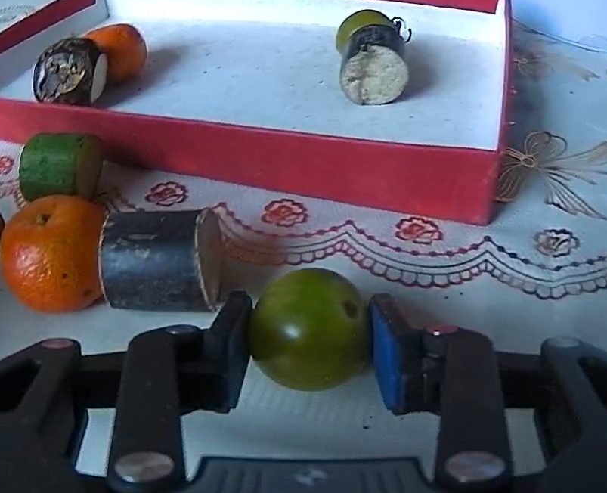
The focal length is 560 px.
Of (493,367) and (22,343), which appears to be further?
(22,343)

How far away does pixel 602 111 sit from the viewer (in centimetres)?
26.3

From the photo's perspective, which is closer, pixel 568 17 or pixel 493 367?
pixel 493 367

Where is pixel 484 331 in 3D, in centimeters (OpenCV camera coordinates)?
(5.7, 2.8, 17.1)

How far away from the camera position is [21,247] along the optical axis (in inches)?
6.75

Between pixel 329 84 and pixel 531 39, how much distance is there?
0.496 ft

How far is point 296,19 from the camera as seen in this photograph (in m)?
0.364

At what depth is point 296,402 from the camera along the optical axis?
158mm

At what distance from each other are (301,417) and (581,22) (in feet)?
1.061

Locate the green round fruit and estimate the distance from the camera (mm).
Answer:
(310, 329), 127 mm

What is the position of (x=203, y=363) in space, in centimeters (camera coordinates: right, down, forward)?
(-1.8, 2.2, 10.1)

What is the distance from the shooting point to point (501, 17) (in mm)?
317

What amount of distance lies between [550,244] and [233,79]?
7.79 inches

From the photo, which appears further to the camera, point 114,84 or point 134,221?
point 114,84

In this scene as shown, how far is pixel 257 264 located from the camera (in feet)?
0.662

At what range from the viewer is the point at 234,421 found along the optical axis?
0.503ft

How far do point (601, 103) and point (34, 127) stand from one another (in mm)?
297

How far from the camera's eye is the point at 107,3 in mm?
405
